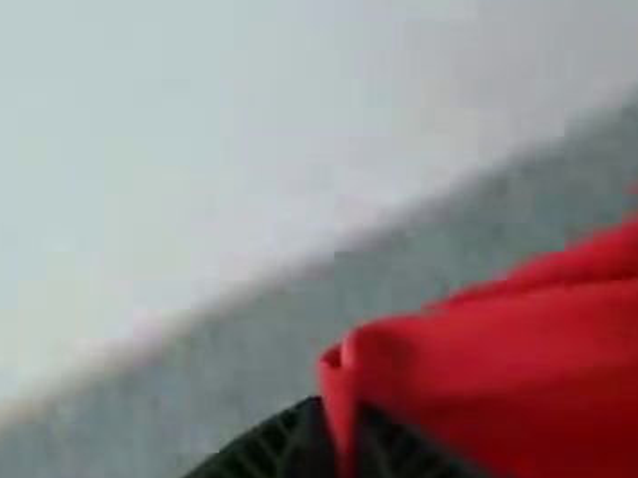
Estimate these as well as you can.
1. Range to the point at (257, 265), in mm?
347 millimetres.
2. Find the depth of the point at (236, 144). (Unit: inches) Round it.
13 inches.
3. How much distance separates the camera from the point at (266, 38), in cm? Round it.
28 centimetres.
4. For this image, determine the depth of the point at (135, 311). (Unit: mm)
361 millimetres.
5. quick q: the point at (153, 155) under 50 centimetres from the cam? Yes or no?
Yes.
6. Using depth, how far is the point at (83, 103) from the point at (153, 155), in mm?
35 millimetres.
